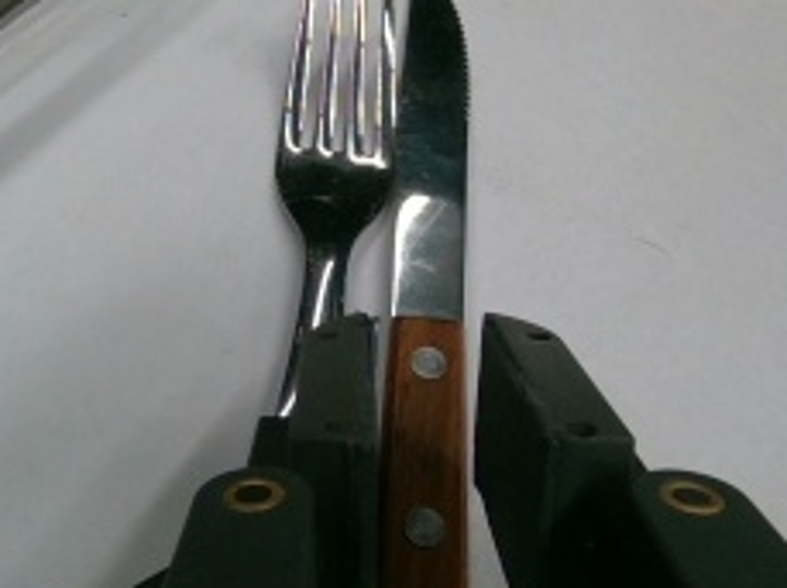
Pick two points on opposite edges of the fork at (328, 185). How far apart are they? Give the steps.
Physical size ≈ 2.1 cm
Edges: (280, 185), (386, 185)
Size in pixels = 386 − 280 = 106 px
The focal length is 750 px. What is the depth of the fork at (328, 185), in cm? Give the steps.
Depth = focal length × physical size ÷ size in pixels = 750 × 2.1 ÷ 106 = 14.9 cm
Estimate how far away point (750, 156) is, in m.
0.166
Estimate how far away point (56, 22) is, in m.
0.170
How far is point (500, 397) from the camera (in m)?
0.089
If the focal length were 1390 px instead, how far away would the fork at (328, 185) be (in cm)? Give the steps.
Depth = focal length × physical size ÷ size in pixels = 1390 × 2.1 ÷ 106 = 27.5 cm
